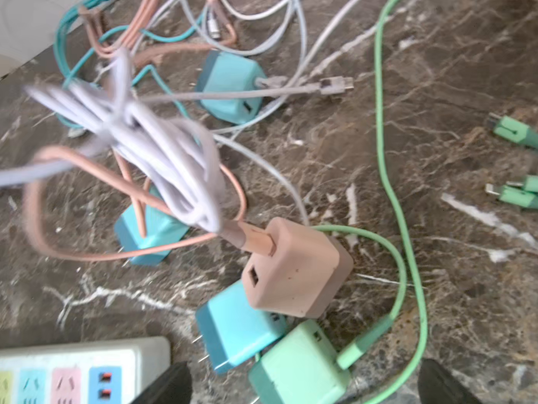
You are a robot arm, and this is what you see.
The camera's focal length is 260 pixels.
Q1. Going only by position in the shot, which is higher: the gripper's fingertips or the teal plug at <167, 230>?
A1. The teal plug at <167, 230> is higher in the shot.

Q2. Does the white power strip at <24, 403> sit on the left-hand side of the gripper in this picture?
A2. yep

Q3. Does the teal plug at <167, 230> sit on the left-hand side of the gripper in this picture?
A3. yep

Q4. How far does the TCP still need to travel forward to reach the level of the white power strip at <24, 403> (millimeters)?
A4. About 65 millimeters, forward only.

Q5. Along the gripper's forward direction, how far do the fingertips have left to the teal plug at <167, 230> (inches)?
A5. Close to 4.3 inches.

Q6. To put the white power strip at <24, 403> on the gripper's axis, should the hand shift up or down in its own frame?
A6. The gripper should go down.

